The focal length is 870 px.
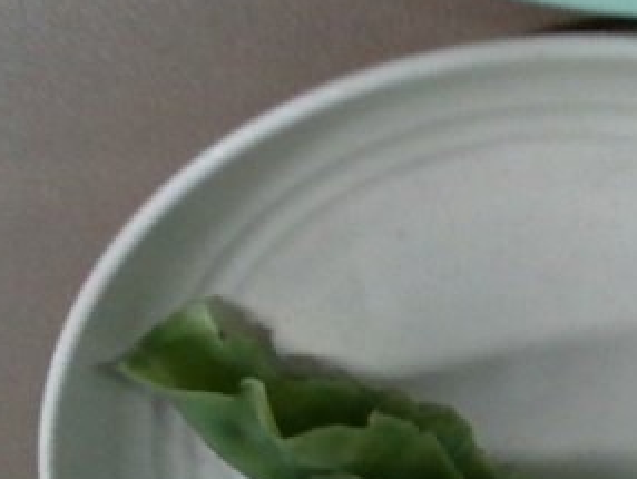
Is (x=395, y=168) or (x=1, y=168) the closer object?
(x=395, y=168)

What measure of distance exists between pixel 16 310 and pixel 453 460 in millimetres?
95

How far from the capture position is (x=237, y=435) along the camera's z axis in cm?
16.8

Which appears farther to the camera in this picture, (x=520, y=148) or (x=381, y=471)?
(x=381, y=471)

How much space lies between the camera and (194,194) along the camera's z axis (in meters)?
0.14

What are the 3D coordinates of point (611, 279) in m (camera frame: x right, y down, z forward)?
(0.052, 0.007, 0.148)

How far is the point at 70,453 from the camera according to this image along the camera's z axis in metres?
0.17

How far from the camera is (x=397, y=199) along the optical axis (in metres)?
0.15

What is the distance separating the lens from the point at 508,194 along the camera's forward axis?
146 millimetres

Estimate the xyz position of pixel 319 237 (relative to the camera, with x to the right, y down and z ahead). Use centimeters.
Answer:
(0.1, 0.0, 15.7)

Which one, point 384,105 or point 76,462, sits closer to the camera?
point 384,105

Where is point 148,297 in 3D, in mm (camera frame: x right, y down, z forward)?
(-30, 11, 159)

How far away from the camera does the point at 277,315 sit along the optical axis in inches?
6.56

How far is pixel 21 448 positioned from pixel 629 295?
0.14 m

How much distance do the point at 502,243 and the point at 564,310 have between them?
0.02 m

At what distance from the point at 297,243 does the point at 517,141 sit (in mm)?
44

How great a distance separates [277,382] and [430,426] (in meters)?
0.03

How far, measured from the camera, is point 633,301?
0.488 ft

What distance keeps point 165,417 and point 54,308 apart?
1.26 inches

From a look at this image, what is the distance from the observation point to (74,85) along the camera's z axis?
0.537 ft

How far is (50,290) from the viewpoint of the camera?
183 mm
